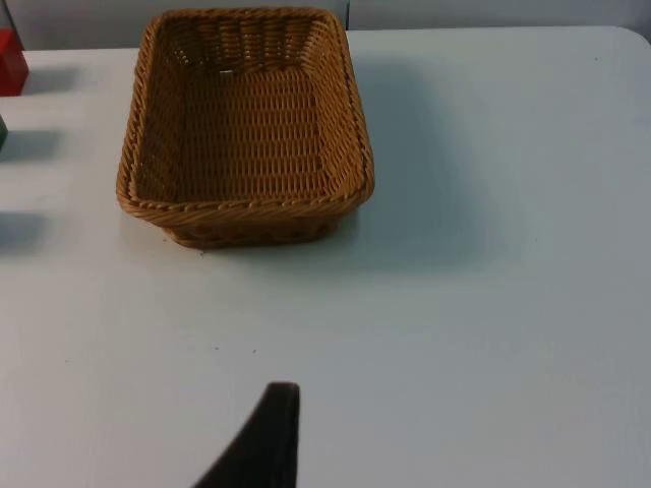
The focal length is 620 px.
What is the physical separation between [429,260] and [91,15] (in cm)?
52.9

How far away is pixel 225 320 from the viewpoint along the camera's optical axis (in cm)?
46.8

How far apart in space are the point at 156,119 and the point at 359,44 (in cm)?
29.3

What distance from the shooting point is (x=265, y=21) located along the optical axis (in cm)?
64.0

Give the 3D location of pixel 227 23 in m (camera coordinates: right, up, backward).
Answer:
(-0.099, 0.244, -0.640)

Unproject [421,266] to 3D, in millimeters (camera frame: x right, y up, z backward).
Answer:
(79, -4, -506)

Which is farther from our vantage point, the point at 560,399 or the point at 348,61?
the point at 348,61

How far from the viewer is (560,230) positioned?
535 millimetres

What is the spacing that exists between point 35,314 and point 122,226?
104 millimetres

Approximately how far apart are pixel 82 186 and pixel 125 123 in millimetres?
96

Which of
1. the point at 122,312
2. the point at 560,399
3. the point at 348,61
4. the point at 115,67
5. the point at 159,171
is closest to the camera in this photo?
the point at 560,399

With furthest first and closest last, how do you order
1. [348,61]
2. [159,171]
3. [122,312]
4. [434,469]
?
[348,61] > [159,171] > [122,312] > [434,469]

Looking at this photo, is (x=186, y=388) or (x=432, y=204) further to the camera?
(x=432, y=204)

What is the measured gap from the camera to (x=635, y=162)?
0.594m

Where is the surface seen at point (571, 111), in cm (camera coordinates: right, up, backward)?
(25.5, 15.6, -64.7)

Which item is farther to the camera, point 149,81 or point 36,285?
point 149,81

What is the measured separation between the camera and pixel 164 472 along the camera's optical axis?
1.285ft

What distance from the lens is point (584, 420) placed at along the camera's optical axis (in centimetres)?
41.9

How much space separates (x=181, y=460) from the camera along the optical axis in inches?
15.62

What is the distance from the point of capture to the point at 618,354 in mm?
454

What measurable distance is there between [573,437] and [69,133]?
519mm

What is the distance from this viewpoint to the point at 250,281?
1.620 feet

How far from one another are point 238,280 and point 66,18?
467mm
